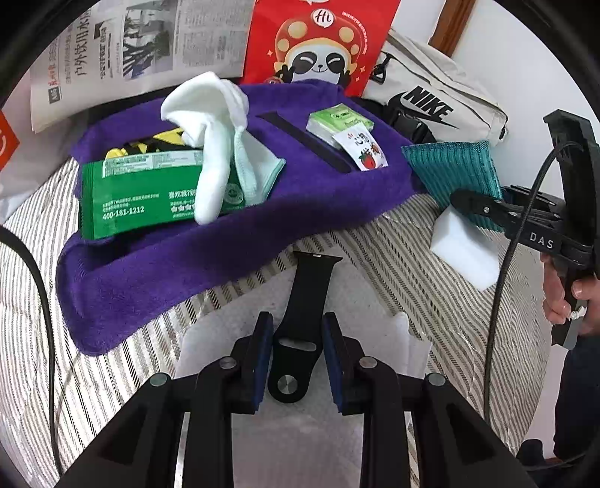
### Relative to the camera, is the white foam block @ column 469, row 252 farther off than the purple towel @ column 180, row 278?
yes

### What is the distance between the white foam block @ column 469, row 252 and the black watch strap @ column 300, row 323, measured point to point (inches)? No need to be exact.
Somewhere around 7 in.

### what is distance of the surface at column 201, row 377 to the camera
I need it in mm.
Close to 68 mm.

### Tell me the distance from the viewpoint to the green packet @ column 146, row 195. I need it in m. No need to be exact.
That's 0.11 m.

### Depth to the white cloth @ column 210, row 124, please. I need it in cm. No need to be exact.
About 11 cm from the camera.

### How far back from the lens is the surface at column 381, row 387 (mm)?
The camera is 64 mm from the surface at column 381, row 387.

